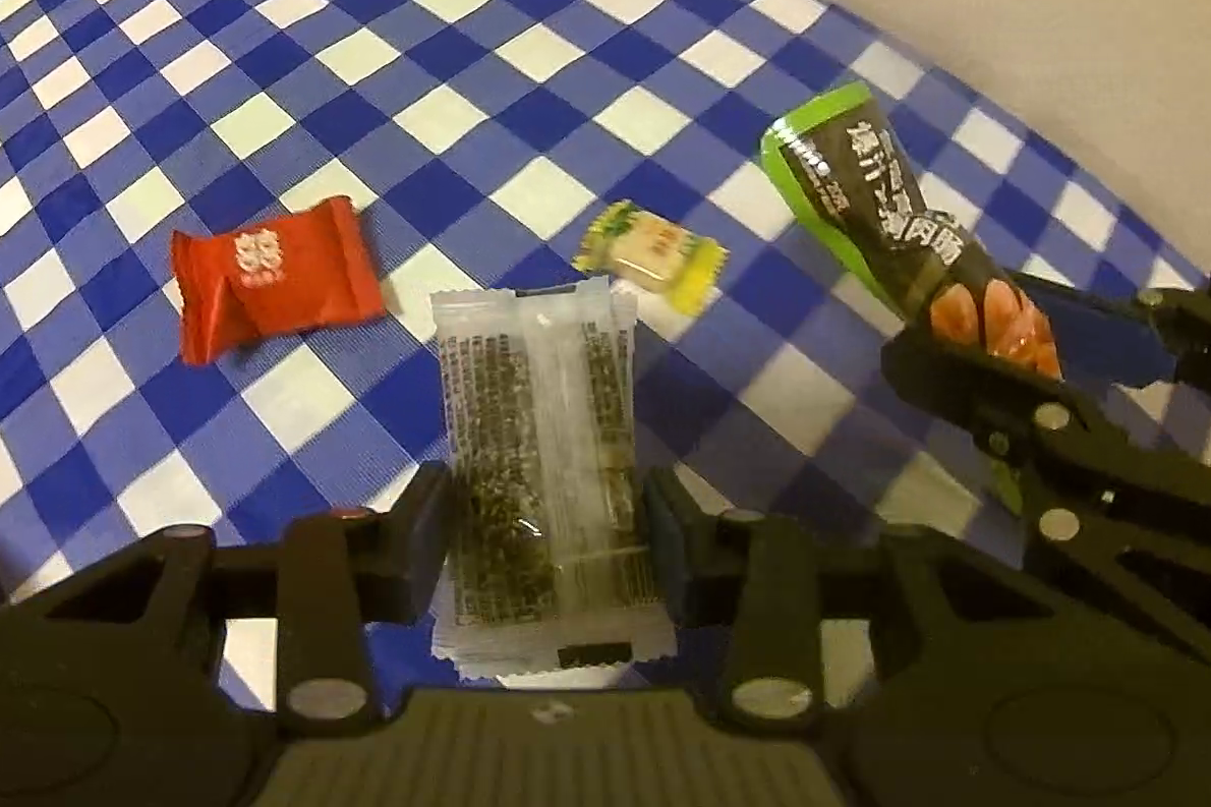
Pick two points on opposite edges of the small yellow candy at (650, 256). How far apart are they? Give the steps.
Actual size ≈ 4.7 cm
Edges: (589, 229), (716, 286)
Size in the image = √((716 - 589)² + (286 - 229)²) = 139 px
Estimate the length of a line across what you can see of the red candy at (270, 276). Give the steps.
Actual size ≈ 3.6 cm
Edges: (259, 223), (284, 335)
Size in the image = √((284 - 259)² + (335 - 223)²) = 115 px
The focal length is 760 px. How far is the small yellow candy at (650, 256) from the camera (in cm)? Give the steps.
Depth = focal length · actual size / size in the image = 760 · 4.7 / 139 = 25.7 cm
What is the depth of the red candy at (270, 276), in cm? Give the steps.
Depth = focal length · actual size / size in the image = 760 · 3.6 / 115 = 23.8 cm
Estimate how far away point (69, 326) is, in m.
0.238
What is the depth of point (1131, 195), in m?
0.277
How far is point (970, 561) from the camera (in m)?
0.079
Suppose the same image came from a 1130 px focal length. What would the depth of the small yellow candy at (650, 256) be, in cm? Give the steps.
Depth = focal length · actual size / size in the image = 1130 · 4.7 / 139 = 38.2 cm
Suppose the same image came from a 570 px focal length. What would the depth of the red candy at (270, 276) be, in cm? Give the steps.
Depth = focal length · actual size / size in the image = 570 · 3.6 / 115 = 17.8 cm
